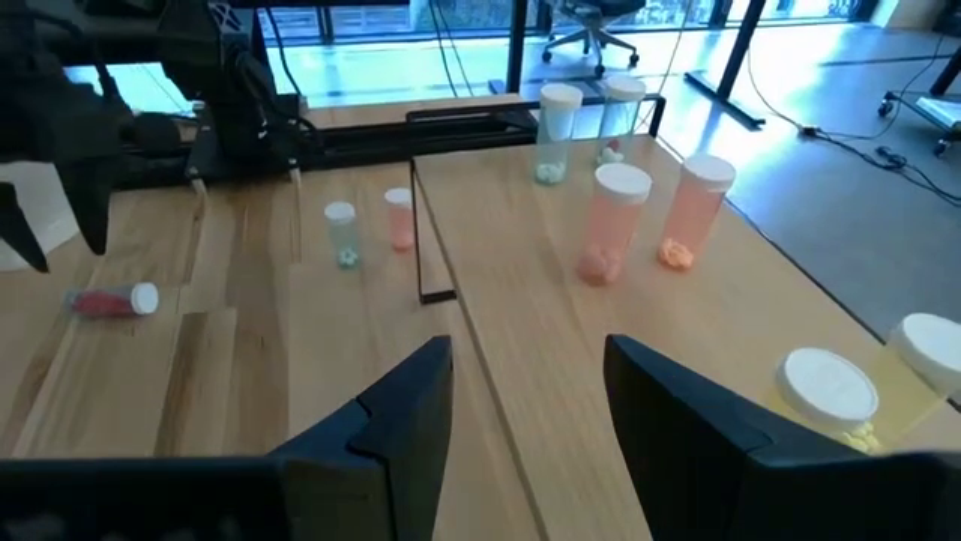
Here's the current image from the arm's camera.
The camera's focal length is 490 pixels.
Estimate the sideways and vertical offset of the pink bottle at (622, 182) from the gripper's line of sight. Answer in inches.
2.0 inches to the right / 0.6 inches up
Looking at the wrist camera feed, what's the up/down separation between the white cap at (826, 388) and the gripper's pointing line (inches)?
1.1 inches down
lateral offset of the white cap at (826, 388) from the gripper fingers (inches)?
3.6 inches to the right
